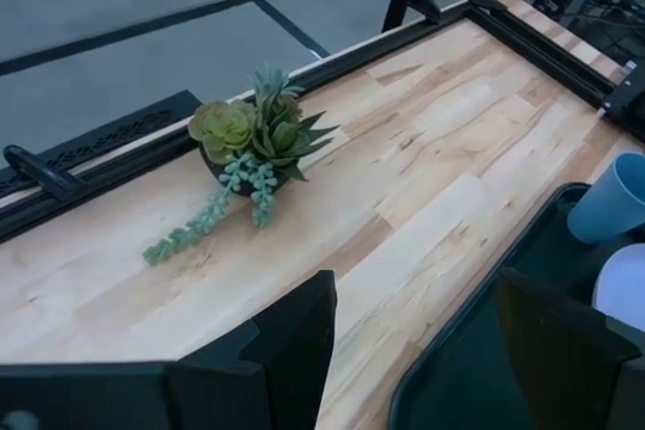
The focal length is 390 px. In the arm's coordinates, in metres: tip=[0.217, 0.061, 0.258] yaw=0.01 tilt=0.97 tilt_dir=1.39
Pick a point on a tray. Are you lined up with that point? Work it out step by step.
Tray: at (459, 393)
Where the gripper would land if lowered vertically: (306, 415)
Error right in the picture ≈ 0.141 m
Error up in the picture ≈ 0.023 m
Picture right, in the arm's axes = (cos(yaw), sin(yaw)) = (cos(0.01), sin(0.01)) = (1.000, 0.010)
Picture up, in the arm's axes = (-sin(yaw), cos(yaw)) = (-0.010, 1.000)
Move = error right * picture right + error up * picture up = 0.141 * (1.000, 0.010) + 0.023 * (-0.010, 1.000) = (0.141, 0.024) m
Goal = tip + move = (0.217, 0.061) + (0.141, 0.024) = (0.358, 0.085) m
Distance to move = sqrt(0.141^2 + 0.024^2) = 0.143 m
Lined up (within 0.02 m)? 0.143 >= 0.02, so no
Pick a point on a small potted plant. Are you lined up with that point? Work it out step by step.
Small potted plant: at (257, 137)
Where the gripper would land if lowered vertically: (306, 415)
Error right in the picture ≈ -0.079 m
Error up in the picture ≈ 0.221 m
Picture right, in the arm's axes = (cos(yaw), sin(yaw)) = (cos(0.01), sin(0.01)) = (1.000, 0.010)
Picture up, in the arm's axes = (-sin(yaw), cos(yaw)) = (-0.010, 1.000)
Move = error right * picture right + error up * picture up = -0.079 * (1.000, 0.010) + 0.221 * (-0.010, 1.000) = (-0.081, 0.220) m
Goal = tip + move = (0.217, 0.061) + (-0.081, 0.220) = (0.136, 0.281) m
Distance to move = sqrt((-0.081)^2 + 0.220^2) = 0.234 m
Lined up (within 0.02 m)? 0.234 >= 0.02, so no
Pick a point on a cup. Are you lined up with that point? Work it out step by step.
Cup: at (620, 202)
Where the gripper would land if lowered vertically: (306, 415)
Error right in the picture ≈ 0.315 m
Error up in the picture ≈ 0.210 m
Picture right, in the arm's axes = (cos(yaw), sin(yaw)) = (cos(0.01), sin(0.01)) = (1.000, 0.010)
Picture up, in the arm's axes = (-sin(yaw), cos(yaw)) = (-0.010, 1.000)
Move = error right * picture right + error up * picture up = 0.315 * (1.000, 0.010) + 0.210 * (-0.010, 1.000) = (0.313, 0.213) m
Goal = tip + move = (0.217, 0.061) + (0.313, 0.213) = (0.530, 0.274) m
Distance to move = sqrt(0.313^2 + 0.213^2) = 0.379 m
Lined up (within 0.02 m)? 0.379 >= 0.02, so no
